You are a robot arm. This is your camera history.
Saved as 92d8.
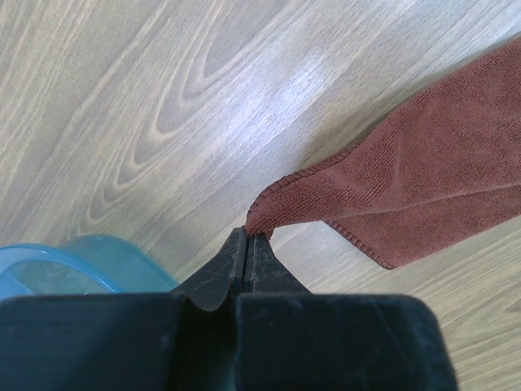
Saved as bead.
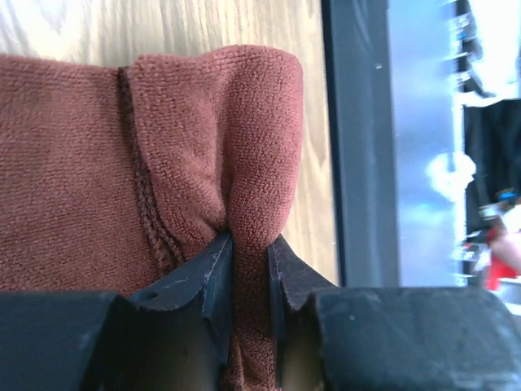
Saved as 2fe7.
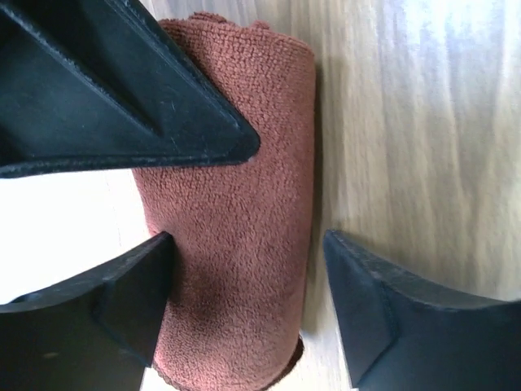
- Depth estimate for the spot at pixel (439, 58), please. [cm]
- 10.5 centimetres
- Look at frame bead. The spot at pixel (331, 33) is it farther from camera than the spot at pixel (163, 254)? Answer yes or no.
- yes
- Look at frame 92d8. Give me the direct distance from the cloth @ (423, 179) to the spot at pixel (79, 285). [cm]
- 33.3 centimetres
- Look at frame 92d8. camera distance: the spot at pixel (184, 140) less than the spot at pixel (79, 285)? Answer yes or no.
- yes
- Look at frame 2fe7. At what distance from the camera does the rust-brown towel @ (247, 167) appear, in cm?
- 12.3 centimetres
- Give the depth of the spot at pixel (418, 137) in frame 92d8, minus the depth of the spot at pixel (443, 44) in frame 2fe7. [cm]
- 9.2 centimetres
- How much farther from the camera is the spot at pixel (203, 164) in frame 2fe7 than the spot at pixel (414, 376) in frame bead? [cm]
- 8.8 centimetres
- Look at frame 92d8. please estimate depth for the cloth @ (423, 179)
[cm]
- 19.8 centimetres
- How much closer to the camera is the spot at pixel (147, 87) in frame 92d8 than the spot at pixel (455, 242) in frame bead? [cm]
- 40.7 centimetres
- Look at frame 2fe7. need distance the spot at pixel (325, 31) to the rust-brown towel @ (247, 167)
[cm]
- 6.3 centimetres
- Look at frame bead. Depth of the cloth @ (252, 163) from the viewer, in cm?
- 12.0 centimetres
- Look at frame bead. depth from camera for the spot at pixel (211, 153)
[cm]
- 11.9 centimetres
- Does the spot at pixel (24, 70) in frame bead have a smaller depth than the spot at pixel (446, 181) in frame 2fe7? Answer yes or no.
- yes
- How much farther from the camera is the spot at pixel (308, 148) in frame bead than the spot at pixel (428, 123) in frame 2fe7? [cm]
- 11.1 centimetres
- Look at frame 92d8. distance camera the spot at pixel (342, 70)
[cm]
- 20.1 centimetres
